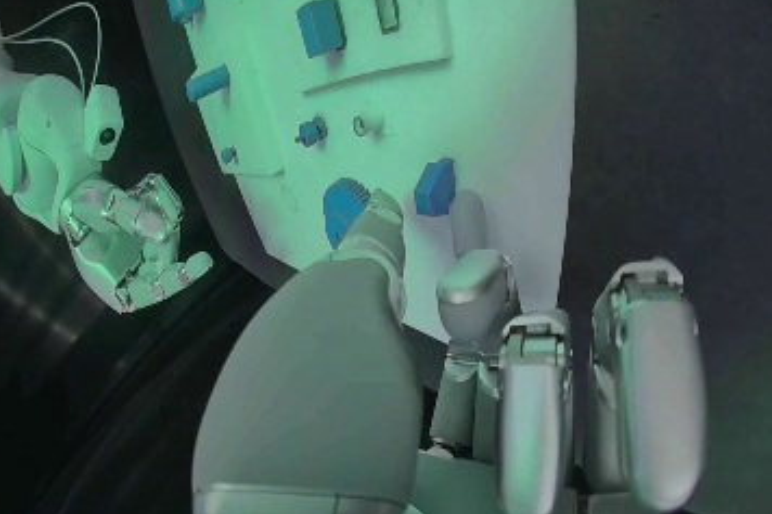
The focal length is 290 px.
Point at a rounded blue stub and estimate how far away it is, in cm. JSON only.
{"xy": [345, 198], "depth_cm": 20.0}
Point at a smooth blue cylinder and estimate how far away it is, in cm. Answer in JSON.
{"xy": [215, 79], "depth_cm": 19.4}
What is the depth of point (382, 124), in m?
0.161
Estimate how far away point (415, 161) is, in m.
0.164
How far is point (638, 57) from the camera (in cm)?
7.9
